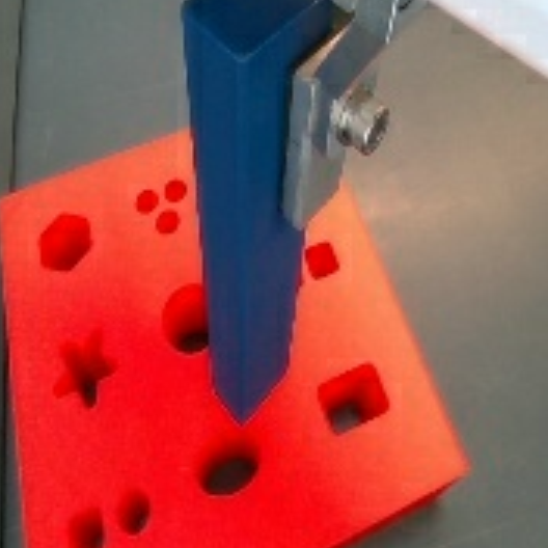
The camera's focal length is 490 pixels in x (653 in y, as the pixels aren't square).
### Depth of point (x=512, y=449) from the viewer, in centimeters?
approximately 32.4 cm

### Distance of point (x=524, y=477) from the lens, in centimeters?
approximately 31.8 cm

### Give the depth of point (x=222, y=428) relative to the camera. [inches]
approximately 10.7 in

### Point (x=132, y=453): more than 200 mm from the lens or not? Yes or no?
yes

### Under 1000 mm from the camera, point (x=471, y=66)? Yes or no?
yes

